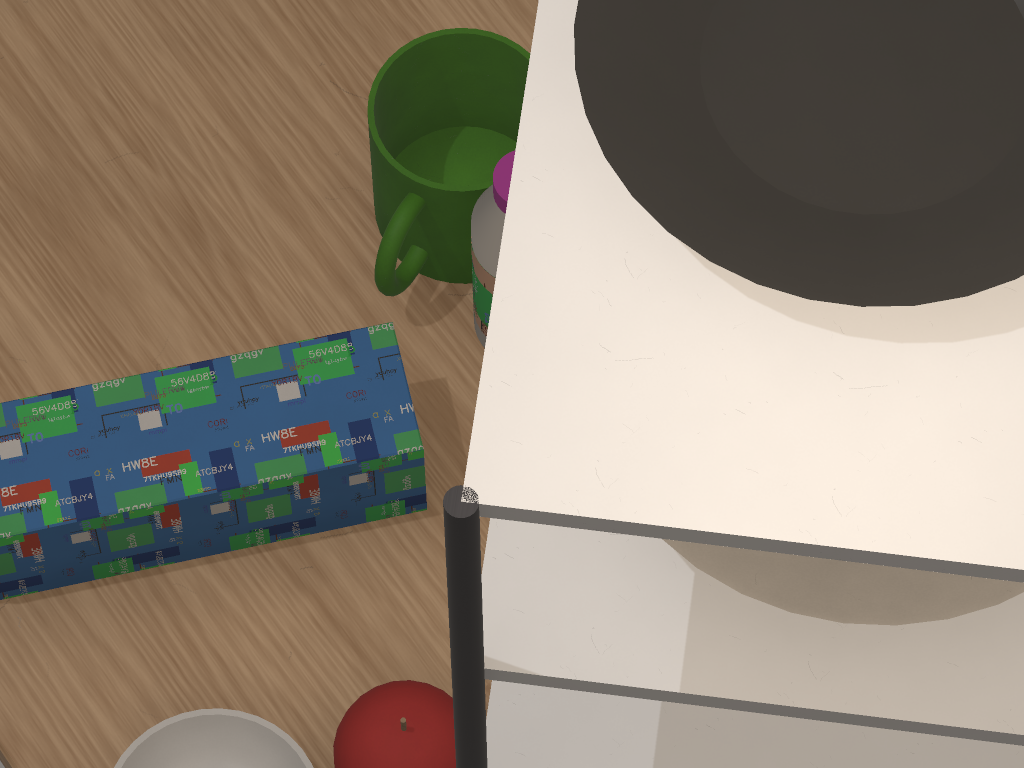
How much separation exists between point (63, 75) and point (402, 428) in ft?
0.97

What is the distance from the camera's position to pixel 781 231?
143.7 cm

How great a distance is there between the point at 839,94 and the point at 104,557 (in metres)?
0.64

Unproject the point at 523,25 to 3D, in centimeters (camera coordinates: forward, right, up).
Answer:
(215.4, 0.6, 17.9)

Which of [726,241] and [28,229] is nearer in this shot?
[726,241]

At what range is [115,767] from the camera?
196.0 cm

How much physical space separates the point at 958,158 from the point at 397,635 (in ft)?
2.04

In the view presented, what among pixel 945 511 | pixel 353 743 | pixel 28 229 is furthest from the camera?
pixel 28 229

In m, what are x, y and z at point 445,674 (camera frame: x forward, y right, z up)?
(2.000, -0.031, -0.135)

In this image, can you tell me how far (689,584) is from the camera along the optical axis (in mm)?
1546

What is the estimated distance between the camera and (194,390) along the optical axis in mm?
1989

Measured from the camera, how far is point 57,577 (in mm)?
2009

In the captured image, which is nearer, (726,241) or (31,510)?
(726,241)

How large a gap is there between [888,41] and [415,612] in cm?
60.8

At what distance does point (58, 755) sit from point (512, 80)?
1.275ft

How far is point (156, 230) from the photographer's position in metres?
2.10

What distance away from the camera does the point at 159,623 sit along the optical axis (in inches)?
79.24

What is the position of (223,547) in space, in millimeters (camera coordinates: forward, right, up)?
(2022, -135, -77)

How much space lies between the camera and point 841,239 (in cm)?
143.7

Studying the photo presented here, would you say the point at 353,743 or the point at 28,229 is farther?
the point at 28,229

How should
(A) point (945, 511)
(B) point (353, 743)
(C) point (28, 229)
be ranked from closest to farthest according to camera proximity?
(A) point (945, 511), (B) point (353, 743), (C) point (28, 229)

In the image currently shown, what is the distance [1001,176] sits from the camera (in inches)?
57.13

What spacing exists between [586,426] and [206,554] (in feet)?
2.08
